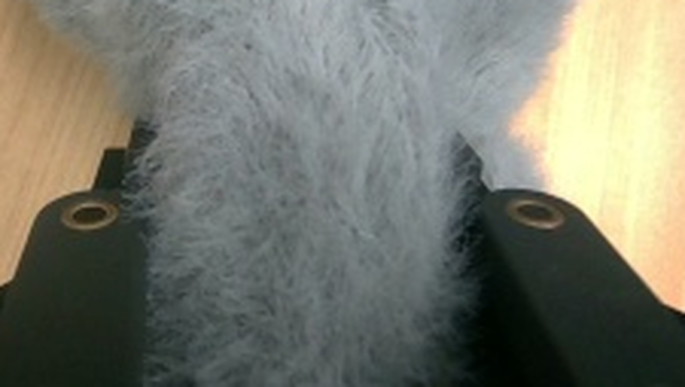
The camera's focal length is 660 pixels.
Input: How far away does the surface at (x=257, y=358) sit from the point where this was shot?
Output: 75 millimetres.
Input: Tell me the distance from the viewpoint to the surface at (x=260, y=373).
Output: 75 millimetres.
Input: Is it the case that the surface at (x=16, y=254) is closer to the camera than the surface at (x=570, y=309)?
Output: No.
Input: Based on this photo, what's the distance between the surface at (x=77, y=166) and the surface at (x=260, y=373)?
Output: 69 millimetres.
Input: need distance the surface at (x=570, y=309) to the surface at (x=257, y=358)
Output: 32 millimetres.
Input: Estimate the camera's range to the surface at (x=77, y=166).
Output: 123 millimetres.
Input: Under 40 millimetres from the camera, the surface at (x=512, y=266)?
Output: No.
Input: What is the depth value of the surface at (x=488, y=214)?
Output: 82 millimetres.
